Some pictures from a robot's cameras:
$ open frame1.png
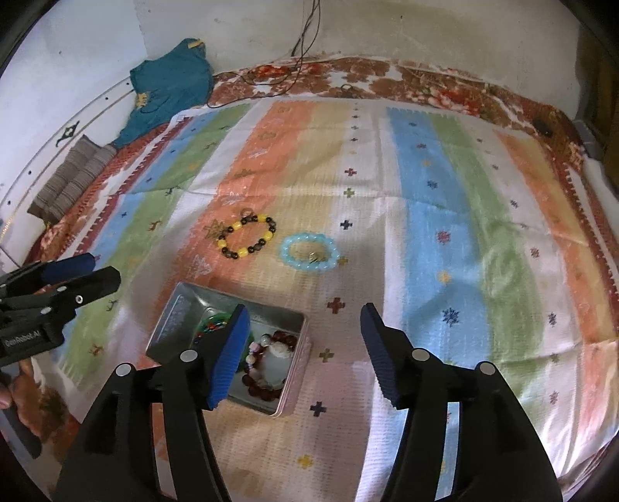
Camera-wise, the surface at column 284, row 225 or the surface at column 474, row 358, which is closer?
surface at column 474, row 358
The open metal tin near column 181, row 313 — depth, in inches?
8.7
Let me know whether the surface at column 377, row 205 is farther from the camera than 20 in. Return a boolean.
False
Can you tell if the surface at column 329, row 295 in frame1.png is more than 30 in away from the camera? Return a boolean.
False
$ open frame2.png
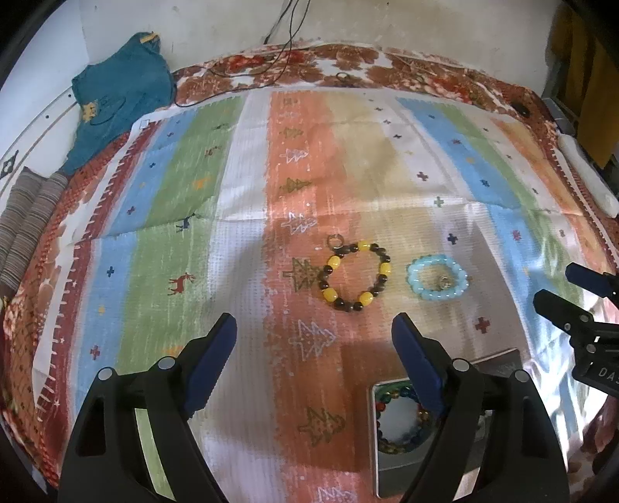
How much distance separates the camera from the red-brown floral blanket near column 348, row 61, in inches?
22.3
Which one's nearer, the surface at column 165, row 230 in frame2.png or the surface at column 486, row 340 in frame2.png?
surface at column 486, row 340 in frame2.png
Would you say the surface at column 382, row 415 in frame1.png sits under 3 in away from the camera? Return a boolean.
False
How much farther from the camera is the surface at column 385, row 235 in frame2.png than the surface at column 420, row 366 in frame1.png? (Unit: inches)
8.0
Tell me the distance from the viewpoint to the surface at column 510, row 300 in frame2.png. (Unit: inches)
8.3
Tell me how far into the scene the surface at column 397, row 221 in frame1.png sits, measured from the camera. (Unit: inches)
12.1
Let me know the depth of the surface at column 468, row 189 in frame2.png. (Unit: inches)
12.3
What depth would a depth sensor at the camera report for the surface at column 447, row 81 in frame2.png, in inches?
21.7
